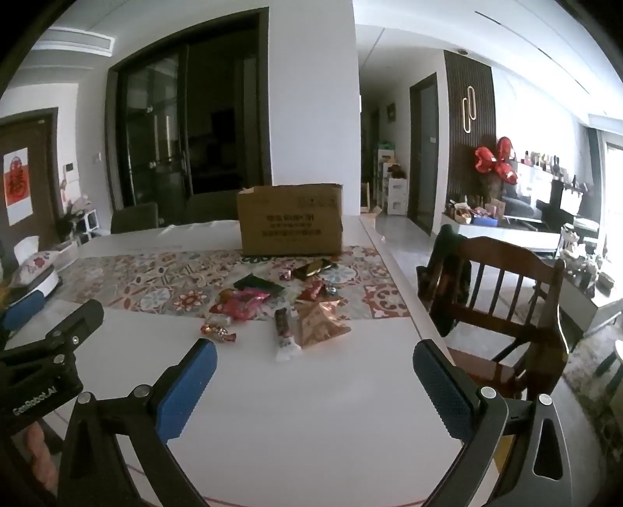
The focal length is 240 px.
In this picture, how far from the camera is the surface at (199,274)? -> 48.8 cm
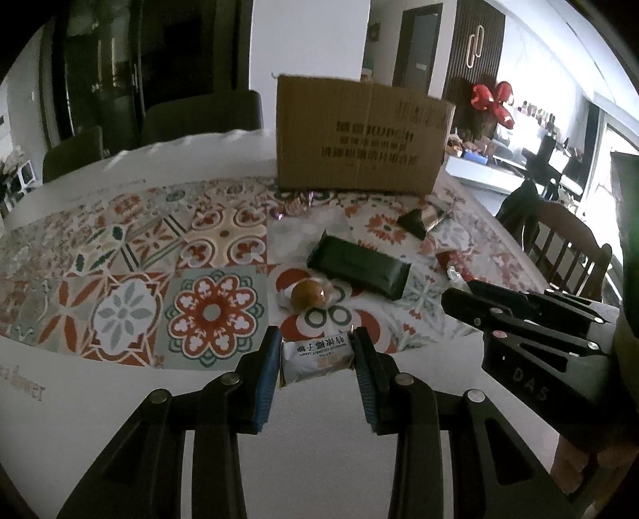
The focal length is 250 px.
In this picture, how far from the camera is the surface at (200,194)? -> 29.9 cm
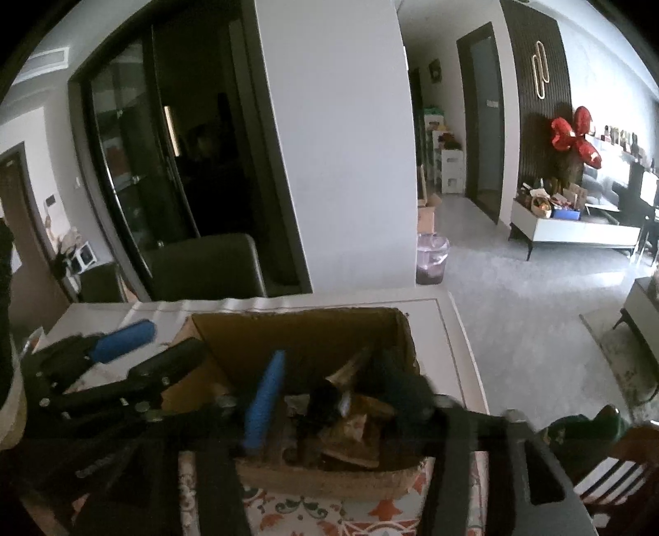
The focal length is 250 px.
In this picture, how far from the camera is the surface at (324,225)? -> 122.9 cm
